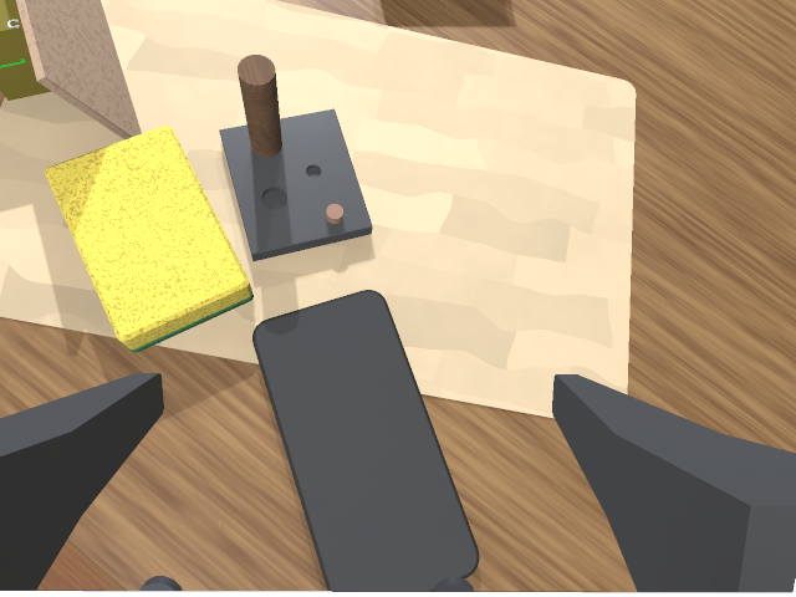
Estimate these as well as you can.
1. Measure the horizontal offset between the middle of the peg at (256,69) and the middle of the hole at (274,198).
about 36 mm
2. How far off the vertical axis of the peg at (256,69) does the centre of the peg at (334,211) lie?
about 61 mm
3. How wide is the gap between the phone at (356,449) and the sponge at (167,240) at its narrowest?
about 15 mm
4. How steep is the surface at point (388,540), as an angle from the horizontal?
about 0°
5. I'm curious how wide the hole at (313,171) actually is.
about 9 mm
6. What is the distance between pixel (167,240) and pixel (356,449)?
about 145 mm
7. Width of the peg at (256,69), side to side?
about 18 mm
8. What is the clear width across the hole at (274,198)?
about 15 mm
